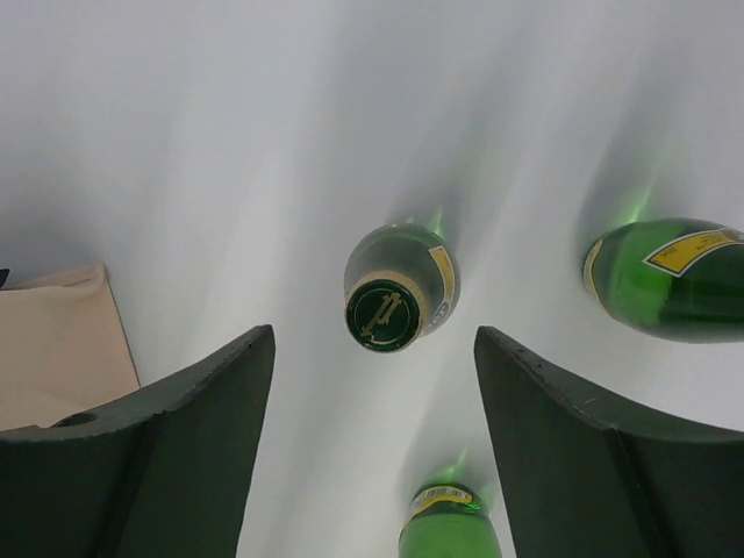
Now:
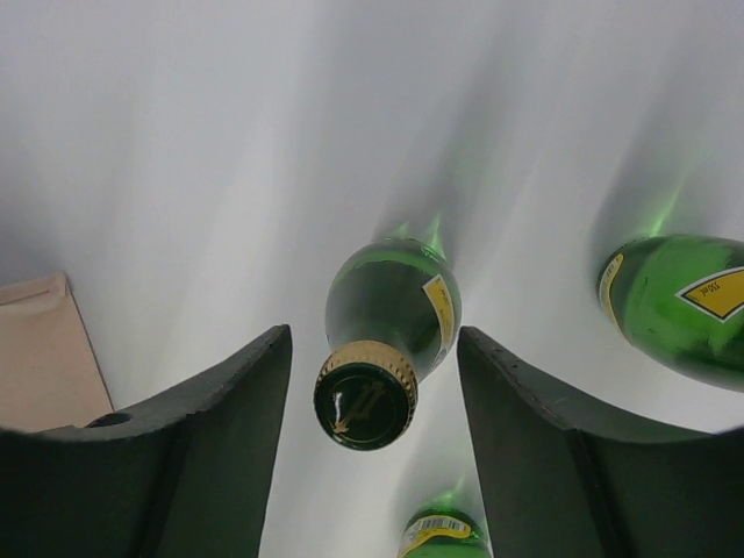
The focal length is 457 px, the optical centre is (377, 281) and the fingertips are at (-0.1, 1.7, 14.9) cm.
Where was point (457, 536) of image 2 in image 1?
[459, 501]
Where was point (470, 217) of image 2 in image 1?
[469, 211]
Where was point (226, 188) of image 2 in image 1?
[248, 188]
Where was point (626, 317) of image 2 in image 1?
[609, 295]
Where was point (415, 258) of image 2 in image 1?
[421, 236]
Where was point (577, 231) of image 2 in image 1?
[563, 223]
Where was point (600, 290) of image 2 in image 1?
[584, 272]
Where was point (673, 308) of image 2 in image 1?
[646, 278]
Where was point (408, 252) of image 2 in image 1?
[415, 233]
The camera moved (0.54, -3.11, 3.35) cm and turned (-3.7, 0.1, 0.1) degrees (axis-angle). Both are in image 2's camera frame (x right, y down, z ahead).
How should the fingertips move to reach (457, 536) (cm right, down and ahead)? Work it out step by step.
Match in image 1: (459, 501)
Lens distortion: small
Without the rotation = (459, 501) rotated by (3.7, -0.1, -0.1) degrees = (456, 466)
Disparity in y = 466 − 536 = -70 px
Pixels from centre = 466 − 281 = 185 px
Depth = (focal length × move down − pixels from centre × move ahead) ÷ disparity = (457 × (-3.11) − 185 × 3.35) ÷ (-70) = (-1421.27 − 619.75) ÷ (-70) = -2041.02 ÷ (-70) = 29.2 cm
Right of the camera ≈ 5.2 cm
Down from the camera ≈ 16.6 cm
From the fingertips = (right, down, depth) − fingertips = (5.2, 16.6, 29.2) − (-0.1, 1.7, 14.9) = (5.3, 14.9, 14.3) cm
Between the fingers? no
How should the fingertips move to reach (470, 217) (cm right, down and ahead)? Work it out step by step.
Match in image 1: (469, 211)
Lens distortion: small
Without the rotation = (469, 211) rotated by (3.7, -0.1, -0.1) degrees = (469, 180)
Disparity in y = 180 − 217 = -37 px
Pixels from centre = 180 − 281 = -101 px
Depth = (focal length × move down − pixels from centre × move ahead) ÷ disparity = (457 × (-3.11) − (-101) × 3.35) ÷ (-37) = (-1421.27 − (-338.35)) ÷ (-37) = -1082.92 ÷ (-37) = 29.3 cm
Right of the camera = (x − centre x) × depth ÷ focal length = (470 − 377) × 29.3 ÷ 457 = 6.0 cm
Down from the camera = (y − centre y) × depth ÷ focal length = (217 − 281) × 29.3 ÷ 457 = -4.1 cm
From the fingertips = (right, down, depth) − fingertips = (6.0, -4.1, 29.3) − (-0.1, 1.7, 14.9) = (6.1, -5.8, 14.4) cm
Between the fingers? no
